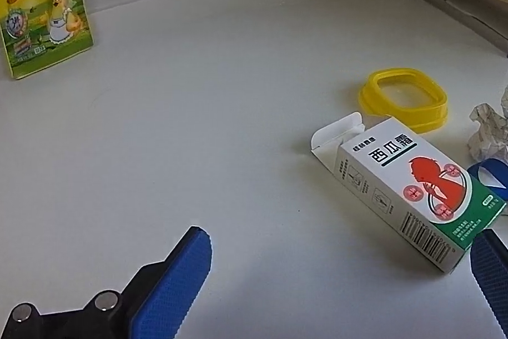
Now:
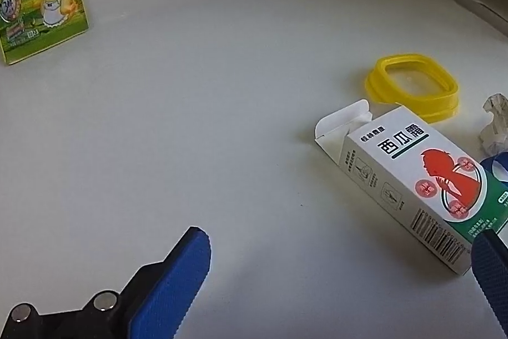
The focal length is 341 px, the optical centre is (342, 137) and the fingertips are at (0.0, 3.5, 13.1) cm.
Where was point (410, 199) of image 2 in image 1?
[398, 203]
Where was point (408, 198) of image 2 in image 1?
[397, 202]
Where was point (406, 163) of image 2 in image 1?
[395, 170]
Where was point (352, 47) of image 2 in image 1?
[344, 62]
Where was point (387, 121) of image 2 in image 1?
[377, 132]
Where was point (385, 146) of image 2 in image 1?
[375, 155]
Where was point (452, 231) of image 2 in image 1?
[438, 232]
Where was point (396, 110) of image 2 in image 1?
[387, 122]
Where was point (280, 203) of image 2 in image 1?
[277, 209]
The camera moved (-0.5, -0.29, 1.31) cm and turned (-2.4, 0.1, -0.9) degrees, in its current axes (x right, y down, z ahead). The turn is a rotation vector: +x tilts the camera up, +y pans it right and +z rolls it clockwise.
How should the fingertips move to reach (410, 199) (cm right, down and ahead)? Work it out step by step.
Same point in image 1: (398, 203)
Lens distortion: small
With the camera's turn undone = (398, 203) rotated by (2.4, -0.1, 0.9) degrees = (396, 189)
Shift in x = 396 - 410 = -14 px
Pixels from centre = 396 - 342 = 54 px
Depth = (focal length * move right - pixels from centre * move ahead) / shift = (341 * (-0.5) - 54 * 1.31) / (-14) = (-170.5 - 70.74) / (-14) = -241.24 / (-14) = 17.2 cm
Right of the camera = (x - centre x) * depth / focal length = (410 - 342) * 17.2 / 341 = 3.4 cm
Down from the camera = (y - centre y) * depth / focal length = (199 - 137) * 17.2 / 341 = 3.1 cm
Offset = (right, down, depth) - fingertips = (3.4, 3.1, 17.2) - (0.0, 3.5, 13.1) = (3.4, -0.4, 4.1) cm
Between the fingers? no
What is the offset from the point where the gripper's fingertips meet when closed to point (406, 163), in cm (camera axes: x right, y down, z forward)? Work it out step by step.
Same point in image 1: (395, 170)
Lens distortion: too large to triangulate
Depth by eye: about 18.2 cm
Right of the camera = (x - centre x) * depth / focal length = (406 - 342) * 18.2 / 341 = 3.4 cm
Down from the camera = (y - centre y) * depth / focal length = (163 - 137) * 18.2 / 341 = 1.4 cm
Offset = (right, down, depth) - fingertips = (3.4, 1.4, 18.2) - (0.0, 3.5, 13.1) = (3.4, -2.1, 5.1) cm
Between the fingers? no
